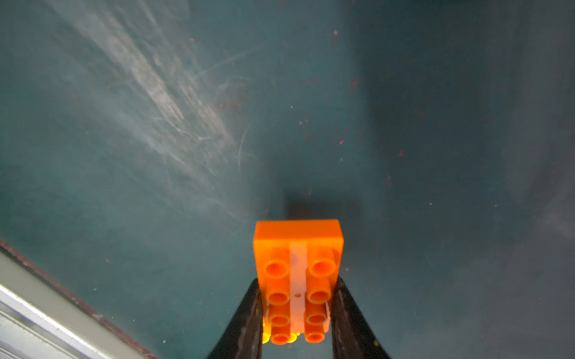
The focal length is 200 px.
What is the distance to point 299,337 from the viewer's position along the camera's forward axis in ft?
0.480

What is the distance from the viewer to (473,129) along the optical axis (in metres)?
0.094

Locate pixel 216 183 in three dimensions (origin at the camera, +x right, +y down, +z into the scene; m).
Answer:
(-0.034, 0.003, 0.094)

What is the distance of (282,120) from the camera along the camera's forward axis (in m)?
0.085

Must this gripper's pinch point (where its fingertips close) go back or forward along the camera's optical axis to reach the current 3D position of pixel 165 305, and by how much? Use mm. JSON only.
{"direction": "forward", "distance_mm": 29}

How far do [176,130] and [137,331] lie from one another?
133mm

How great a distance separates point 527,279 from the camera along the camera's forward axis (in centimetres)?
14.5

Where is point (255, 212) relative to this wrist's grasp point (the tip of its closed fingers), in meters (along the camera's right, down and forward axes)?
(-0.017, -0.034, 0.007)

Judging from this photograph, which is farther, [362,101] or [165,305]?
[165,305]

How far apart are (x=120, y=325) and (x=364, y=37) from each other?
19.9cm

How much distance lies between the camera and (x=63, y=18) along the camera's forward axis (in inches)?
2.61

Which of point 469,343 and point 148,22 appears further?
point 469,343

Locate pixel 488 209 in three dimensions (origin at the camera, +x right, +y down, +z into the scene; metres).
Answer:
(0.114, 0.017, 0.115)

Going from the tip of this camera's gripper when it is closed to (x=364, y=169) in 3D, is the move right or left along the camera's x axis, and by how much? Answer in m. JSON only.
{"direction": "right", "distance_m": 0.036}

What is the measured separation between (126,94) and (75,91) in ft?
0.058

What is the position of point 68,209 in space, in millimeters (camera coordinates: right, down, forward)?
(-102, 14, 93)

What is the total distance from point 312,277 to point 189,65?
88mm

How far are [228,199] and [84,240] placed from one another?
0.249 ft

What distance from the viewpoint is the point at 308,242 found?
73 mm

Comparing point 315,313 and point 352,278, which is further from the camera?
point 352,278

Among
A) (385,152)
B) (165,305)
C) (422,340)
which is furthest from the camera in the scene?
(422,340)

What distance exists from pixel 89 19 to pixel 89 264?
0.108m

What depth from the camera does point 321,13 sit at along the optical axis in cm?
7.2

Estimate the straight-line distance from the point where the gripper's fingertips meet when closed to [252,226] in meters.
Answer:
0.035

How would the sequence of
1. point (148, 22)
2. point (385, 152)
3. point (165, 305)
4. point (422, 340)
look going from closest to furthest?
point (148, 22)
point (385, 152)
point (165, 305)
point (422, 340)

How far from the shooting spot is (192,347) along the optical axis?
143 millimetres

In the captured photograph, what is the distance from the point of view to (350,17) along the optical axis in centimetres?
7.3
